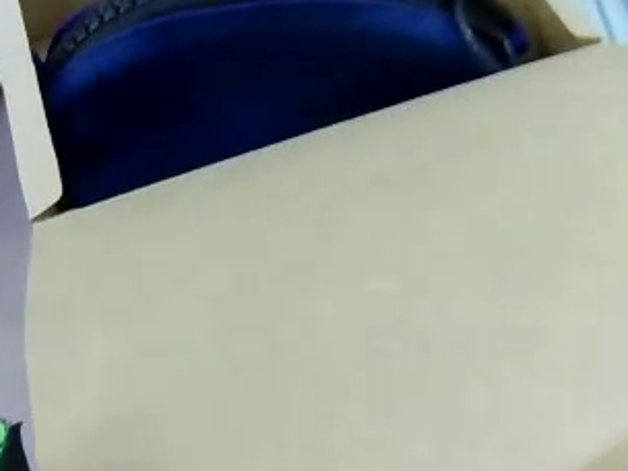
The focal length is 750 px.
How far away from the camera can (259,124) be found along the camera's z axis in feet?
1.013

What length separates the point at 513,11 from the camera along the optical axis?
0.324 meters

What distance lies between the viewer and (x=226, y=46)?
295 mm

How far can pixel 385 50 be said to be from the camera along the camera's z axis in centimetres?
29.5

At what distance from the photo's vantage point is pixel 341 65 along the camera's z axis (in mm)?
298

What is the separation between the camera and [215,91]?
0.302 meters

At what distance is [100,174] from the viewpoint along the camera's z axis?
309 millimetres
